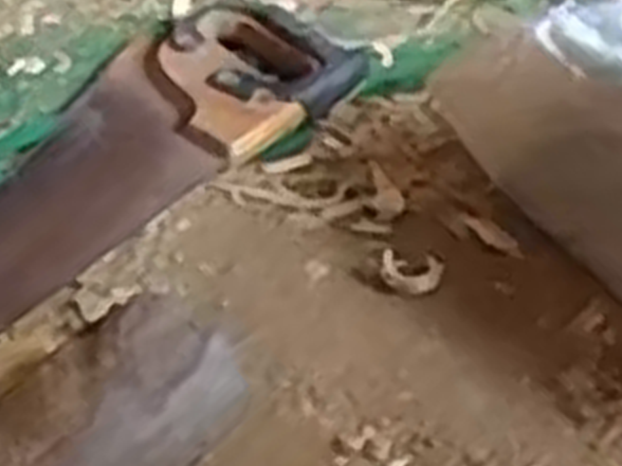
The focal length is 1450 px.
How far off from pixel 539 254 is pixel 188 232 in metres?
0.181

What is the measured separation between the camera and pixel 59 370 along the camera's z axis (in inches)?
21.47

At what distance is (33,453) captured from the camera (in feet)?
1.644

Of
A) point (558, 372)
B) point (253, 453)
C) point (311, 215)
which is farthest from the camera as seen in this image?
point (311, 215)

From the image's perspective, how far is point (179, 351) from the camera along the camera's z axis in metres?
0.565

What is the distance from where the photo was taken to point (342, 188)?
78.6cm

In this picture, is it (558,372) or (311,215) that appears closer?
(558,372)

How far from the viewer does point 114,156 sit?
2.496 feet

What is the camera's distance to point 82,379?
1.754 ft

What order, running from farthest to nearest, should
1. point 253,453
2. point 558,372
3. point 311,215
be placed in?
point 311,215, point 558,372, point 253,453

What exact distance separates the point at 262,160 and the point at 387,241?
0.301ft

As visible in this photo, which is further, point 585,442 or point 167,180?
point 167,180

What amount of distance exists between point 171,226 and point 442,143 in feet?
0.648

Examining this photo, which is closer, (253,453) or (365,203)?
(253,453)

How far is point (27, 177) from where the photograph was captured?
748 millimetres

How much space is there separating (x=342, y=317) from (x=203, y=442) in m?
0.151

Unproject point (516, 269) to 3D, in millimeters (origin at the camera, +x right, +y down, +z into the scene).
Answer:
(104, 18, 738)

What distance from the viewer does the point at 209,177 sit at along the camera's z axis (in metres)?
0.759

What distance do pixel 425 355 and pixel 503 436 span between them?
0.060 metres

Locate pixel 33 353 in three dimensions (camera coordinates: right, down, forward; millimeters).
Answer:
(-119, 51, 622)

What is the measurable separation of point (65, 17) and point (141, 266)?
282 mm

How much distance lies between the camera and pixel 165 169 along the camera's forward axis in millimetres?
752

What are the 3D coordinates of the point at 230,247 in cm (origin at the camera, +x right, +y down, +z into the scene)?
(-4.1, 0.7, 74.0)
